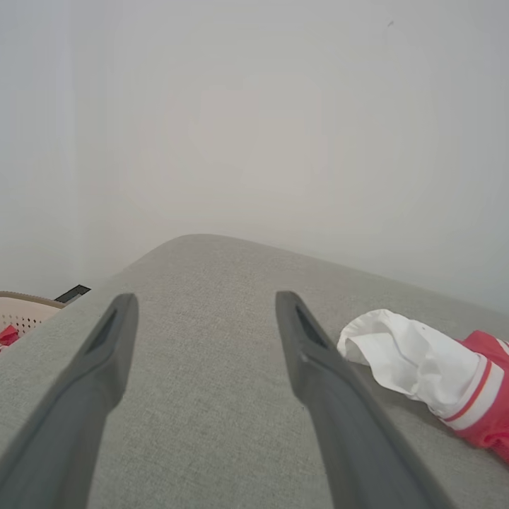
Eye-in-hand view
Looking at the picture, what's the actual width of the white sleeve seen at (x=422, y=365)? -> ~5.6 cm
